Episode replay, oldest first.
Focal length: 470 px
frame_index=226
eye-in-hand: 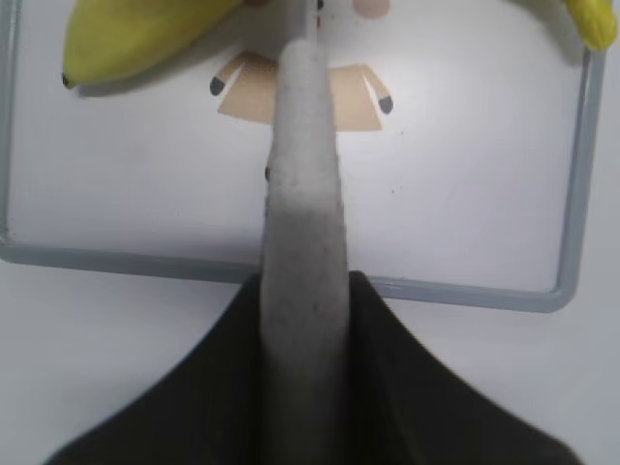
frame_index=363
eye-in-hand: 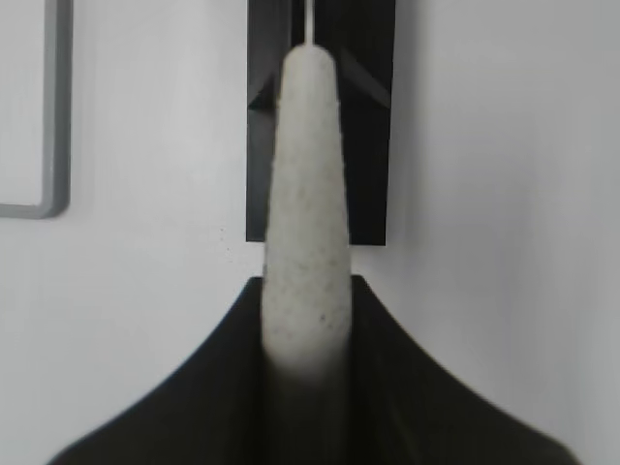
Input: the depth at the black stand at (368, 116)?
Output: 0.257 metres.
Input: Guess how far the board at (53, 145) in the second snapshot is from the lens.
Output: 0.266 metres.
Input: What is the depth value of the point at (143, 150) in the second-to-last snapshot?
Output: 0.180 metres.
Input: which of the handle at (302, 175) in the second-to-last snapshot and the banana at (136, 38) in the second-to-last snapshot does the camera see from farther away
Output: The banana.
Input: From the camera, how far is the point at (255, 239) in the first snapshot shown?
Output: 0.183 metres.
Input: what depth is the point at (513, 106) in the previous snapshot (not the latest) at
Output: 0.177 metres.
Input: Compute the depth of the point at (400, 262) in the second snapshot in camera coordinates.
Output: 0.272 metres.
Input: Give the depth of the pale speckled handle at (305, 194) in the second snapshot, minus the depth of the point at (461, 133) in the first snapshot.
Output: -0.080 metres.
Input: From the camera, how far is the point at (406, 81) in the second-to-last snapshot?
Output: 0.176 metres.
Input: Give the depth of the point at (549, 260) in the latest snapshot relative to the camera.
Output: 0.270 metres.
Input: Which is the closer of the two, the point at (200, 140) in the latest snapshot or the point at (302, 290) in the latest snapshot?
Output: The point at (302, 290) in the latest snapshot.
